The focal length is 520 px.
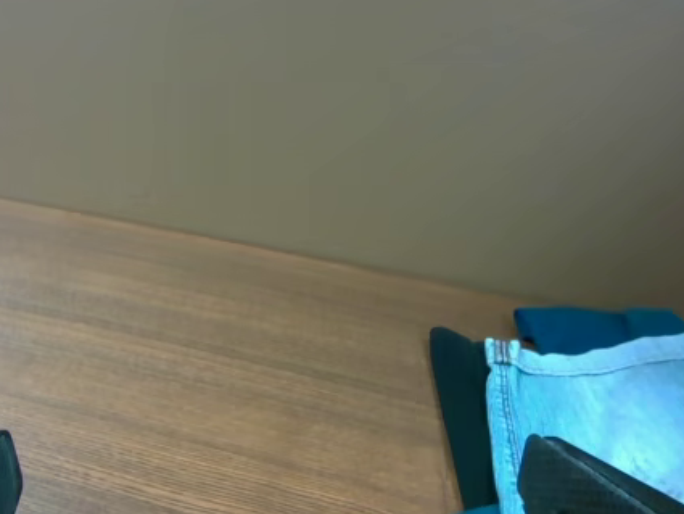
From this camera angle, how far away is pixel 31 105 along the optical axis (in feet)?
1.887

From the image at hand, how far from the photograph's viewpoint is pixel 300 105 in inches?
21.89

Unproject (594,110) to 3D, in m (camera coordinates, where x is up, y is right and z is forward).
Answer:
(0.142, 0.244, 0.541)

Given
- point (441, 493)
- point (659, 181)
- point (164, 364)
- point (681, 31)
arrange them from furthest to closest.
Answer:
1. point (659, 181)
2. point (681, 31)
3. point (164, 364)
4. point (441, 493)

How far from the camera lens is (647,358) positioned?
0.463 m

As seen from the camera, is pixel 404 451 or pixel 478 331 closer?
pixel 404 451

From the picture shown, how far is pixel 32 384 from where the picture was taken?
0.349m

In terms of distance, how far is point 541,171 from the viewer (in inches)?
22.40

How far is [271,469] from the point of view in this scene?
32.7cm

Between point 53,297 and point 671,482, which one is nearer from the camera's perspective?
point 671,482

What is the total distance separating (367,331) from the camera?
50.3 centimetres

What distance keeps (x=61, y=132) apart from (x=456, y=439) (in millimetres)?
537

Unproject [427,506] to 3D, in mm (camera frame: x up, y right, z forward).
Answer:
(-155, 52, 328)

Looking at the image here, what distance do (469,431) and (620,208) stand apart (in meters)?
0.323

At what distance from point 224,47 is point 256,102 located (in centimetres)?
6.4

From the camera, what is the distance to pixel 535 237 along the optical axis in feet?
1.968

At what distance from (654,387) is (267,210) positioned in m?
0.405
